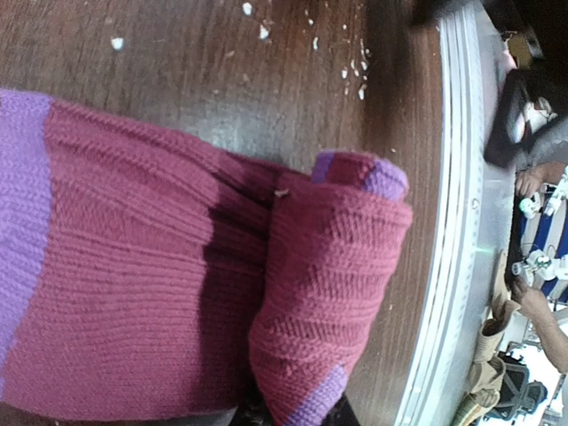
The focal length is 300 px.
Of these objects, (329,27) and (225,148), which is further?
(329,27)

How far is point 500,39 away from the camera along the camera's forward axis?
44.6cm

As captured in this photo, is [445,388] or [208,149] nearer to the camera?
[208,149]

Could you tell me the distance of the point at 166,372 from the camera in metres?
0.07

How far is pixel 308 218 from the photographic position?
0.06m

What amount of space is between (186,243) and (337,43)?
95 millimetres

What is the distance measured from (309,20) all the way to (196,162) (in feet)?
0.23

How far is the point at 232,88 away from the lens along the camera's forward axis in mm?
76

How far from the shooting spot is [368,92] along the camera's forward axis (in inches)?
4.75

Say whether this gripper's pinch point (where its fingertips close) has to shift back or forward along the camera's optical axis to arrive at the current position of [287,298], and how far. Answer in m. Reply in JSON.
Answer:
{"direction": "back", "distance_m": 0.029}

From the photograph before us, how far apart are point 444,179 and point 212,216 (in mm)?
181

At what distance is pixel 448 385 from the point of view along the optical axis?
0.31 m

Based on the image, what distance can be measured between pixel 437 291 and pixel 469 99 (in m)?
0.18

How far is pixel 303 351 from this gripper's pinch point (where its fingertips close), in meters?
0.04

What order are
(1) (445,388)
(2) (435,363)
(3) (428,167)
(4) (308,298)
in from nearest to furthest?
(4) (308,298) < (3) (428,167) < (2) (435,363) < (1) (445,388)

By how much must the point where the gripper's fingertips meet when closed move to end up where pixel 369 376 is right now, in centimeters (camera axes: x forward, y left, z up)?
(6.0, -4.4, -3.7)

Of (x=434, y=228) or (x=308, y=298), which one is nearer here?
(x=308, y=298)

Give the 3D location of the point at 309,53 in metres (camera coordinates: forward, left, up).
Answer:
(0.094, -0.006, 0.059)

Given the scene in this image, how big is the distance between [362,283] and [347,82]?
0.08m

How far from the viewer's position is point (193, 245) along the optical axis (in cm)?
7.0

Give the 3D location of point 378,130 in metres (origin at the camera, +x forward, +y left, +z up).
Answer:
(0.128, -0.040, 0.041)

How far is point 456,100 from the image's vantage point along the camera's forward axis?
209 mm

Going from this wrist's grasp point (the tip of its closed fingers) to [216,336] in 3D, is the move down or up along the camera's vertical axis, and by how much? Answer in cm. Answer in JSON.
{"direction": "up", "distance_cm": 2.1}

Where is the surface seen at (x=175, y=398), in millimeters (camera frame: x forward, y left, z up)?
(69, 32, -49)

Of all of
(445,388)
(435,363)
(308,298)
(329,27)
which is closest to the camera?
(308,298)

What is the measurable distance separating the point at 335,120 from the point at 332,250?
0.210 feet

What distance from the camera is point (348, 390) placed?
139 millimetres
